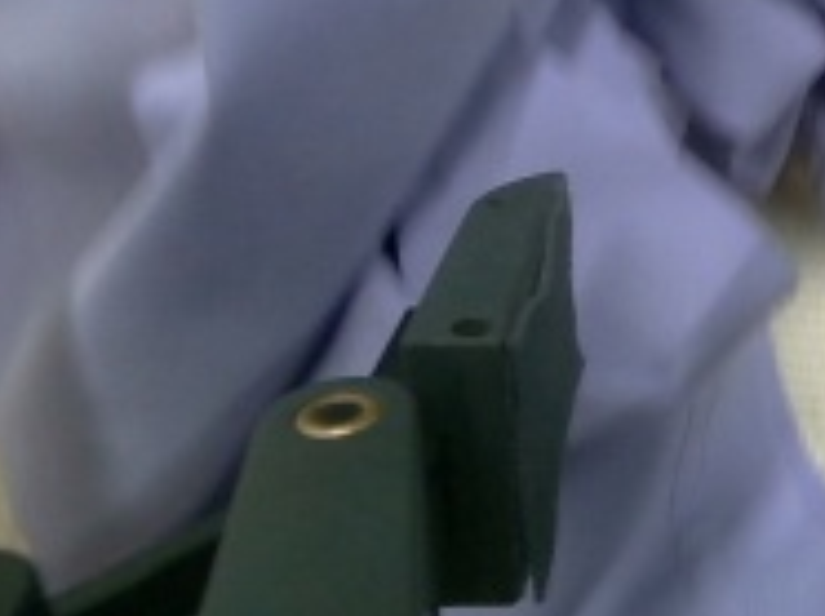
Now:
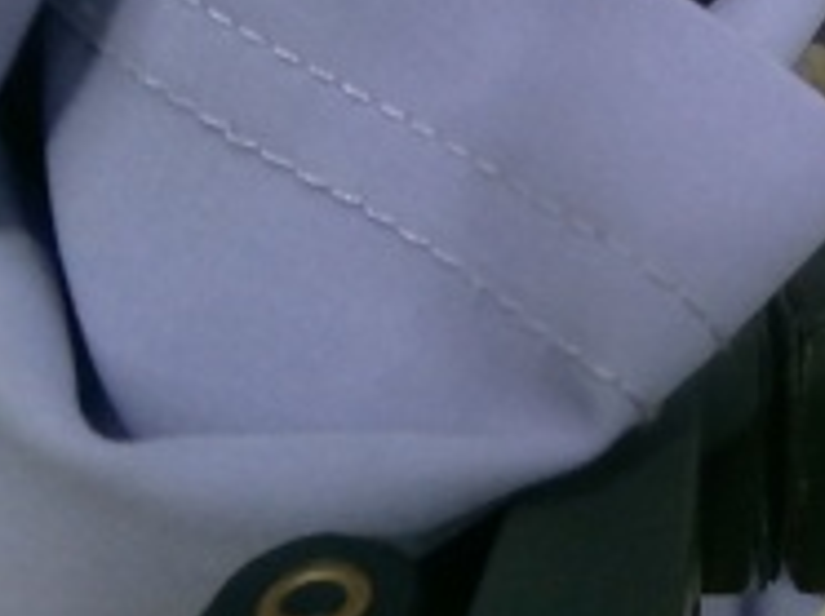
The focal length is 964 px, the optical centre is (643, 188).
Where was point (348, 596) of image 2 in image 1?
on the gripper
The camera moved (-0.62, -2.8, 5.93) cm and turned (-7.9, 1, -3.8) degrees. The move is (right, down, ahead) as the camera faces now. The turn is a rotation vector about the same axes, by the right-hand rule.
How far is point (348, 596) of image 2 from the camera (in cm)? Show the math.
Same point in image 1: it moves with the camera, so can't triangulate
Depth ≈ 5.8 cm
